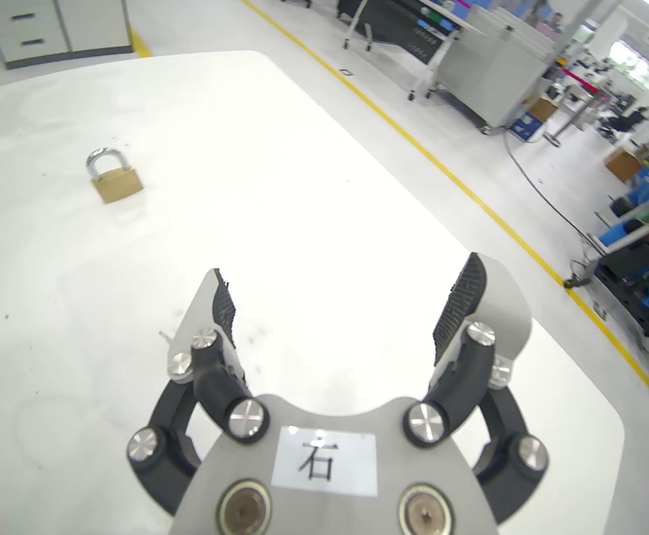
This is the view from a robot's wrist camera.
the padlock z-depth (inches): 10
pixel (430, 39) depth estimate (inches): 97
